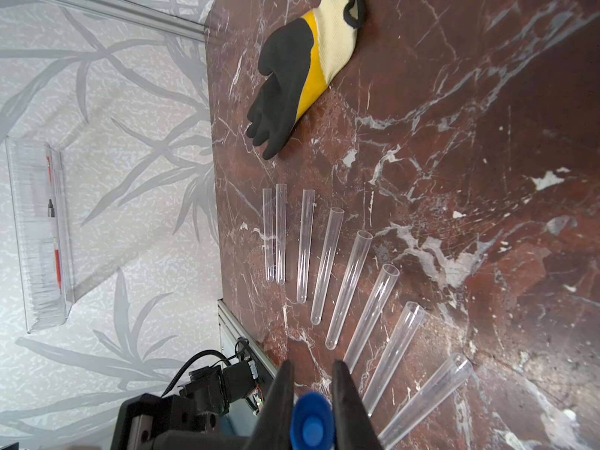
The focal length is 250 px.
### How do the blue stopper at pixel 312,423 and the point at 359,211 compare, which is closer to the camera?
The blue stopper at pixel 312,423, it seems.

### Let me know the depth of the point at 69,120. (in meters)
I'd estimate 0.601 m.

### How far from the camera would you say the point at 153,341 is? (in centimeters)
The camera is 73.7 cm from the point at 153,341.

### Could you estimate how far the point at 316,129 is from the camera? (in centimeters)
30.2 cm.

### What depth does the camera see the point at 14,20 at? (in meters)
Depth: 0.542 m.

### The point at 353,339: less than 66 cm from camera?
Yes.

